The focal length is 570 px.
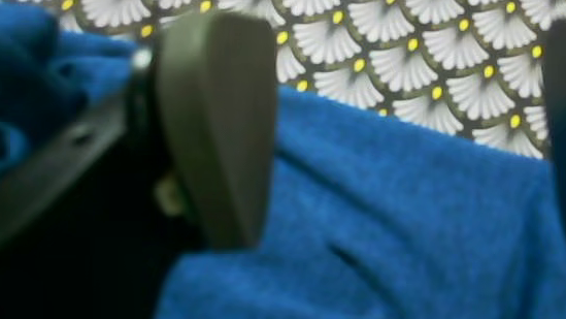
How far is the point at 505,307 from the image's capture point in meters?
0.22

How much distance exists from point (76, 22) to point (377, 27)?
0.443 ft

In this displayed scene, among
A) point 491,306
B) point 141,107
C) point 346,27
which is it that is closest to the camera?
point 141,107

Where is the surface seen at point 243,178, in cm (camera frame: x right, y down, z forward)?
(-0.6, 0.3, 9.4)

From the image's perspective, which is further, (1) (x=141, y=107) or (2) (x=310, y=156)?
(2) (x=310, y=156)

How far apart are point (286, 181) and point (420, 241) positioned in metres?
0.06

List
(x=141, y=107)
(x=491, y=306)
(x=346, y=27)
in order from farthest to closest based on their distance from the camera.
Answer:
(x=346, y=27), (x=491, y=306), (x=141, y=107)

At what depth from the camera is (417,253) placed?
0.23 m

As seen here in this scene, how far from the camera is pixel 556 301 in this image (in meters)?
0.21

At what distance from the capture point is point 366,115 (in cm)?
24.5

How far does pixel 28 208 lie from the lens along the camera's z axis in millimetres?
73

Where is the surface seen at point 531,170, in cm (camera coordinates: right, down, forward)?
(10.7, 0.6, 23.0)

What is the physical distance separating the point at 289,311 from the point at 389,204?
0.183 feet

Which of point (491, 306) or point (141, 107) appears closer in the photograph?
point (141, 107)

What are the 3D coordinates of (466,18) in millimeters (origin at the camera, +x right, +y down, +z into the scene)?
(89, -68, 258)

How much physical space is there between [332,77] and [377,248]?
3.12 inches

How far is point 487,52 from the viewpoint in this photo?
253mm

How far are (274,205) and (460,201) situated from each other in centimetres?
7.6

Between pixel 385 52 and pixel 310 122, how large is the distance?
5.0 cm

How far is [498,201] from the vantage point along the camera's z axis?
0.23 meters

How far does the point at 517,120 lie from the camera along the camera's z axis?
9.53 inches

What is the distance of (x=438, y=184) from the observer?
9.14 inches
